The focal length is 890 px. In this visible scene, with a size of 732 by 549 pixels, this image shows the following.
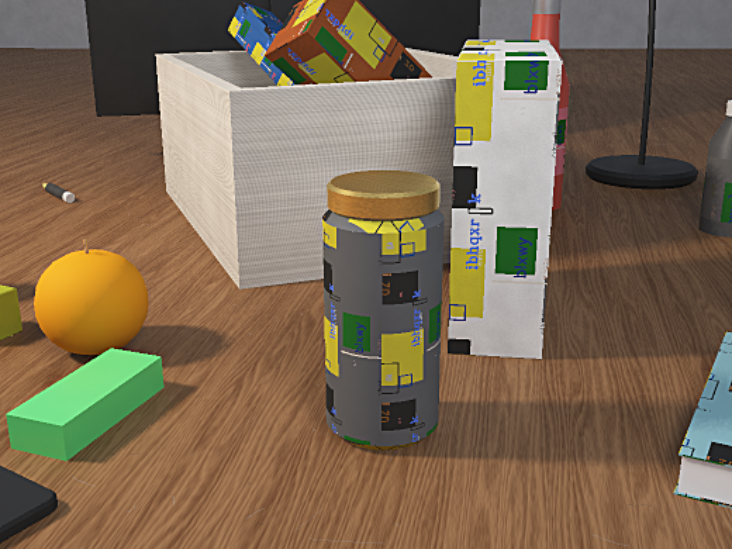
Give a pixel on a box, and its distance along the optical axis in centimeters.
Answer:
(503, 196), 59.3 centimeters

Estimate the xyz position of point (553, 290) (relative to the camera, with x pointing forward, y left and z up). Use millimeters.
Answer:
(763, -160, -14)

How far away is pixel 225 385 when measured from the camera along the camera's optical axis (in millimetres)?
587

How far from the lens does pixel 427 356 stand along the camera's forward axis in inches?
19.41

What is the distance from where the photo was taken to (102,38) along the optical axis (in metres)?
1.23

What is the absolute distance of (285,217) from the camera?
0.76 m

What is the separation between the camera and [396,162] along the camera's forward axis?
2.577ft

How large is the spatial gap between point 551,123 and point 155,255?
44.1cm

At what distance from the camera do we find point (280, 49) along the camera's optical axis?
0.81m

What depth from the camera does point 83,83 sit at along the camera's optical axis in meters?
2.28

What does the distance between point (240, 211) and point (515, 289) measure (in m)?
0.26

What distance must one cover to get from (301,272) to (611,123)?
99.1 cm

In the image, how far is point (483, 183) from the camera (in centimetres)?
59.2

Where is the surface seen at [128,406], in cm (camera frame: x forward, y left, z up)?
(54.6, 14.8, -8.2)
